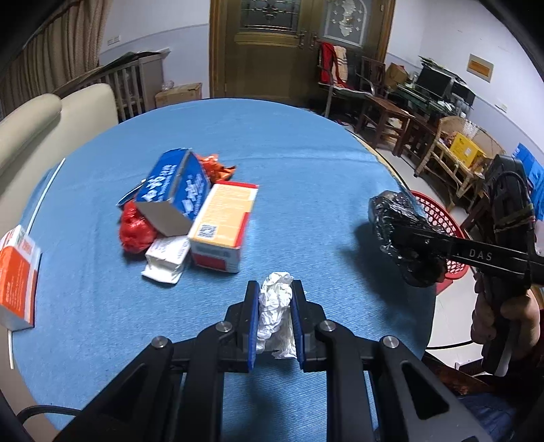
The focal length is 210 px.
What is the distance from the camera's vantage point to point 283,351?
0.344ft

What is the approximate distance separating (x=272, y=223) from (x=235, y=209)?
60mm

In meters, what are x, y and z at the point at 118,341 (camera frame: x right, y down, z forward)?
(-0.141, 0.099, 0.135)

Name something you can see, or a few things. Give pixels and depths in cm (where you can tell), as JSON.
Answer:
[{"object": "white packet", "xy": [168, 260], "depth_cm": 18.0}, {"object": "blue box", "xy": [177, 190], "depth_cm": 17.4}, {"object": "cream sofa", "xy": [41, 126]}, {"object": "red bag", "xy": [134, 228], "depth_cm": 16.9}, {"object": "orange wrapper", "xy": [216, 168], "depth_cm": 25.7}, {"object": "blue tablecloth", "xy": [306, 163], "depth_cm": 32.2}]

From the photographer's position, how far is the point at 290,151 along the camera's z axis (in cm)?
34.5

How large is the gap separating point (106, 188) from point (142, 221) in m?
0.18

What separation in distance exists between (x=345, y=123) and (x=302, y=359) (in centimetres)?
261.8

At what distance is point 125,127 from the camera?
426 millimetres

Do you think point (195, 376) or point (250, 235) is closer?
point (195, 376)

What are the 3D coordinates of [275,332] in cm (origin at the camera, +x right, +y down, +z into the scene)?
(0.2, 5.3, 10.4)

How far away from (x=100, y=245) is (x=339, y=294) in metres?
0.28

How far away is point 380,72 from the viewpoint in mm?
1827

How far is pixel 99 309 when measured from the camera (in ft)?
0.48

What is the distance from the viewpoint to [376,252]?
22.2cm

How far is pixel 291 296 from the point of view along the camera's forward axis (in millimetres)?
109

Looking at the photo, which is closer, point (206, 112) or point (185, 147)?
point (185, 147)

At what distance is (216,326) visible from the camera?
7.5 centimetres

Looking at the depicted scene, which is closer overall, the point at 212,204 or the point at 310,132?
the point at 212,204
